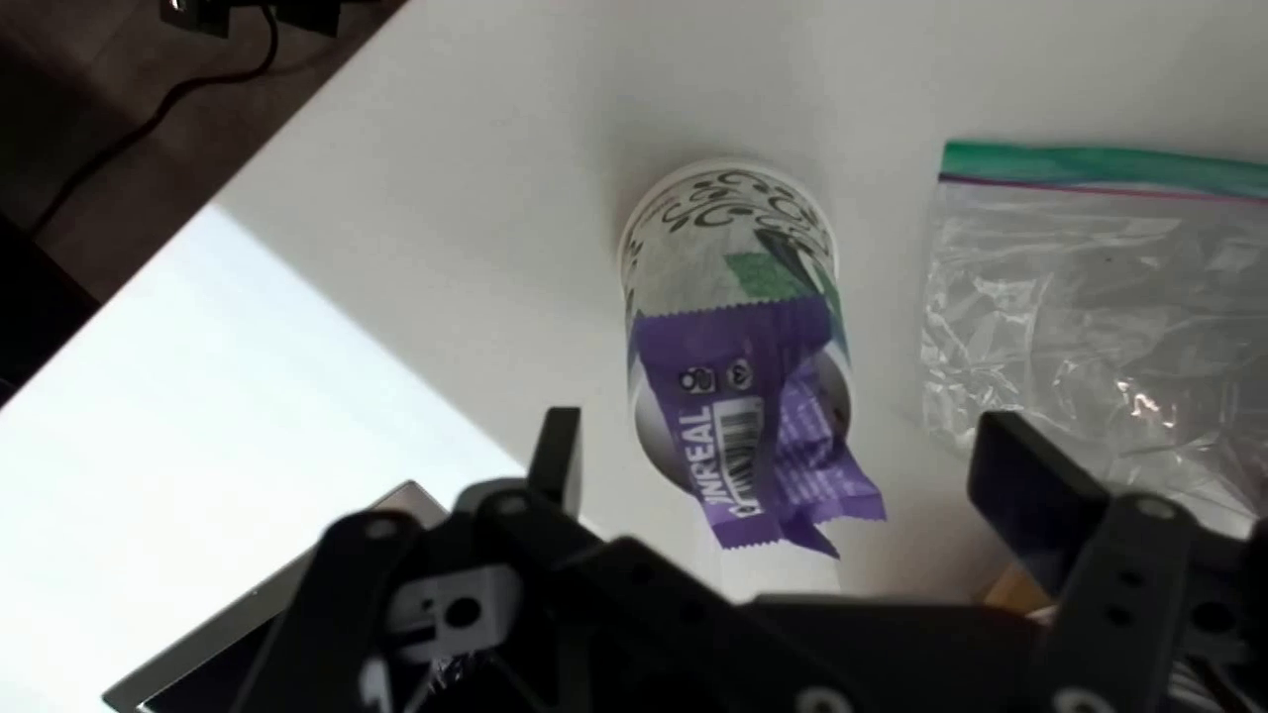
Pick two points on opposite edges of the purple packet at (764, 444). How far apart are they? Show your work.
Actual size ≈ 6.1 cm
Endpoints: (726, 307), (791, 541)
Size in the image = √((791 − 726)² + (541 − 307)²) = 243 px
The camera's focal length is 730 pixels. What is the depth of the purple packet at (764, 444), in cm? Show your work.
Depth = focal length × actual size ÷ size in the image = 730 × 6.1 ÷ 243 = 18.3 cm
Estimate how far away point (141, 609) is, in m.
0.430
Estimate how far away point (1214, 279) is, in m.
0.275
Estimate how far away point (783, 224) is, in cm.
23.8
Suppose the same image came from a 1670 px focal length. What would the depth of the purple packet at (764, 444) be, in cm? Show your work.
Depth = focal length × actual size ÷ size in the image = 1670 × 6.1 ÷ 243 = 41.9 cm
